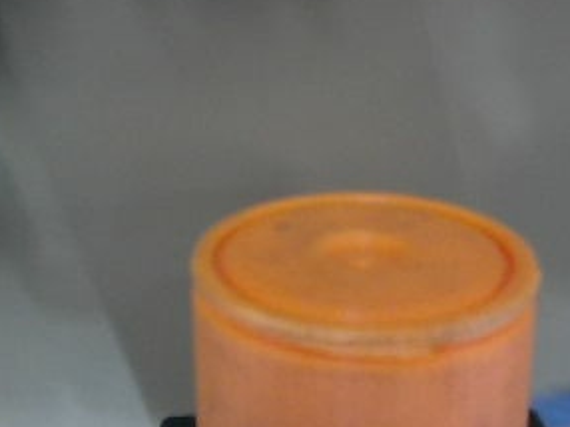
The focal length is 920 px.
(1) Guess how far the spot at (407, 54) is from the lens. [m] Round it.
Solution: 0.17 m
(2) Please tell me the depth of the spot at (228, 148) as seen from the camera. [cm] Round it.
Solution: 17 cm
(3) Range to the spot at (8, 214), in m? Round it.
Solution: 0.17 m
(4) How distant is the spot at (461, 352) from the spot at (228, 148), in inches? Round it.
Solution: 3 in
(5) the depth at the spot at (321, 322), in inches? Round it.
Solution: 5 in
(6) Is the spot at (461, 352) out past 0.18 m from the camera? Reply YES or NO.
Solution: NO
